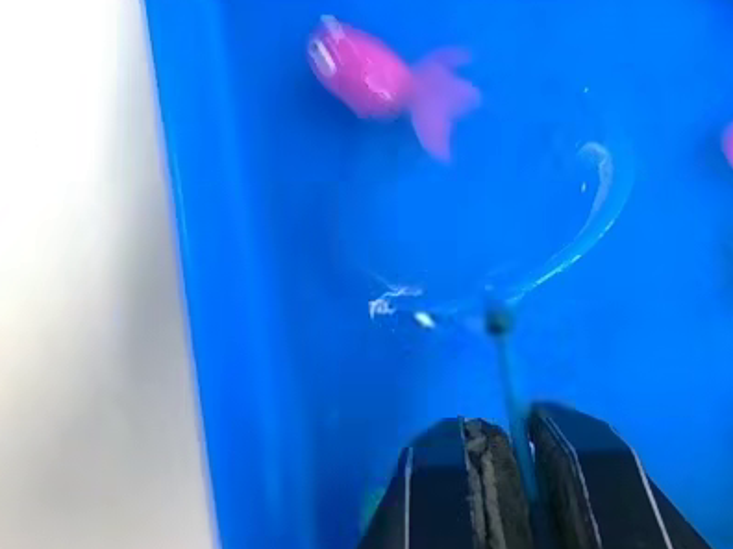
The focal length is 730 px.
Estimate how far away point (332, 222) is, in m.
0.152
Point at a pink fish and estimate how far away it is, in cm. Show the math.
Location: (356, 65)
Opposite edges: (316, 31), (466, 113)
Apparent size = sqrt((466 - 316)**2 + (113 - 31)**2) = 171 px
Actual size ~ 3.7 cm
Depth = focal length * actual size / apparent size = 730 * 3.7 / 171 = 15.8 cm
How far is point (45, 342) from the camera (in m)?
0.150
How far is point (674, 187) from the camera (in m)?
0.172
